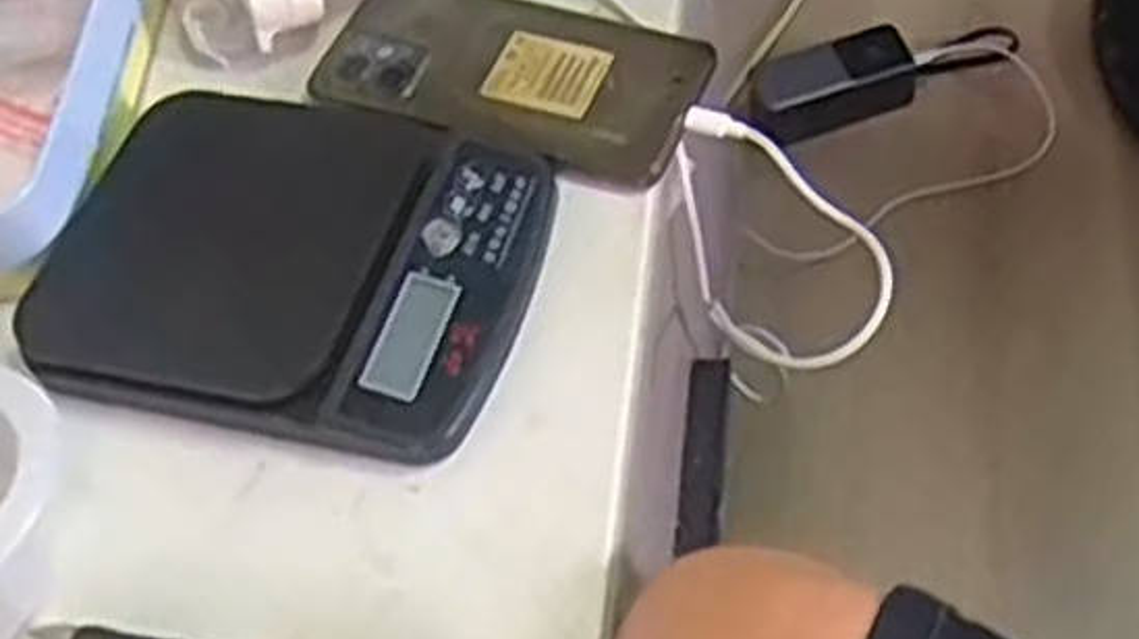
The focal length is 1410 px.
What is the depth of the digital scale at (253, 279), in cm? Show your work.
Edges: (68, 220), (526, 313)
Physical size ≈ 18.1 cm
Size in pixels = √((526 − 68)² + (313 − 220)²) = 467 px
Depth = focal length × physical size ÷ size in pixels = 1410 × 18.1 ÷ 467 = 54.6 cm
